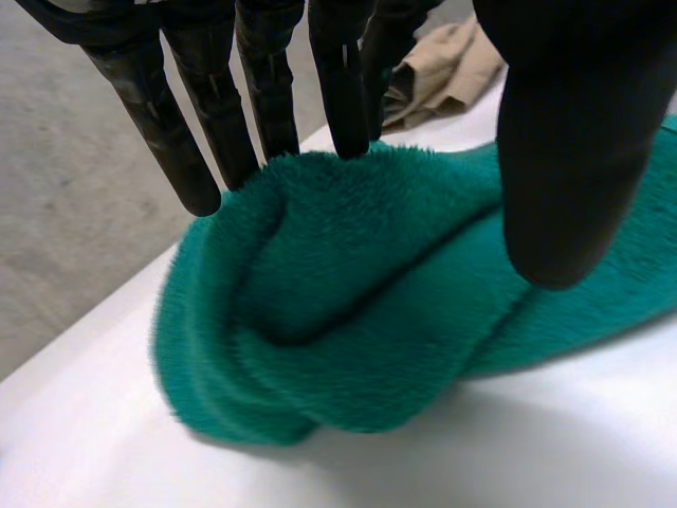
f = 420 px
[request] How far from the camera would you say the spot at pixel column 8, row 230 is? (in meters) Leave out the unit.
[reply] 0.560
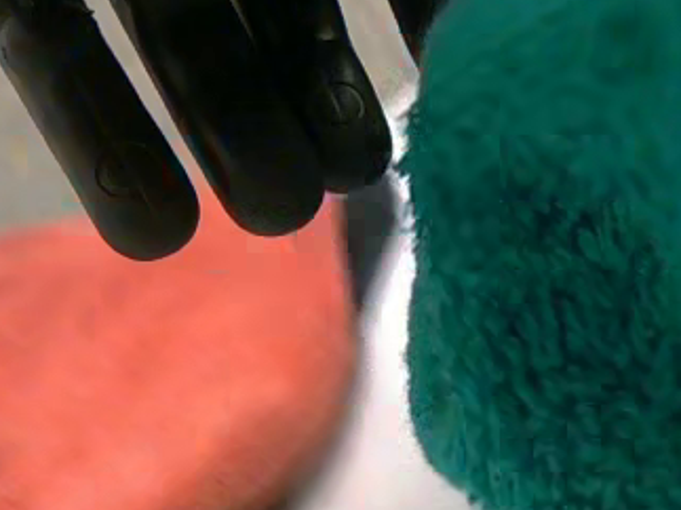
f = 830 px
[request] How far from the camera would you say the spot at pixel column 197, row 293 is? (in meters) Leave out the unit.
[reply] 0.377
